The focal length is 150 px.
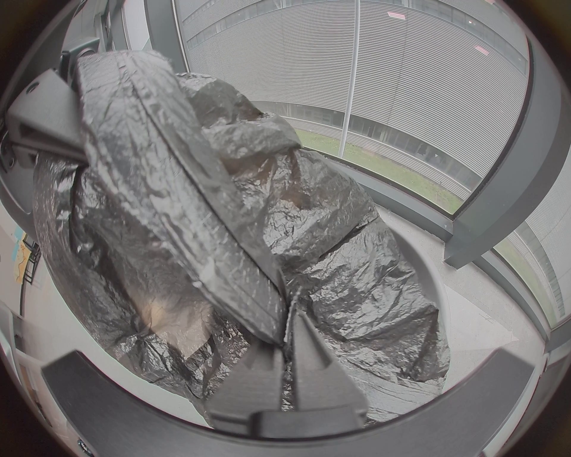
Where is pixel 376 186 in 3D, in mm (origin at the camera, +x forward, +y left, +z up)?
(445, -296, 136)

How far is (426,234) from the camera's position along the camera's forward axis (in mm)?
388

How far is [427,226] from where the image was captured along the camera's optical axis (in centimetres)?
38.4

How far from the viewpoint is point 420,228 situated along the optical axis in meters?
0.402

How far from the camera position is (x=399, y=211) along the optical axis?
0.424 metres

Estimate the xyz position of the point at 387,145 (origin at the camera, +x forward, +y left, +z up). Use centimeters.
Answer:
(40.5, -33.0, 26.9)

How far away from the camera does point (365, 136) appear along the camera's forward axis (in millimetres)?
430

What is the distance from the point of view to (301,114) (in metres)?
0.511

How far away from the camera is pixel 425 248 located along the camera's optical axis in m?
0.365

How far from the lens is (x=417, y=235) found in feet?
1.281

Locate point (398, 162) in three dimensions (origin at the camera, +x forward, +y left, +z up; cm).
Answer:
(41.2, -37.1, 22.1)

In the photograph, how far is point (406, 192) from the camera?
43.0 centimetres
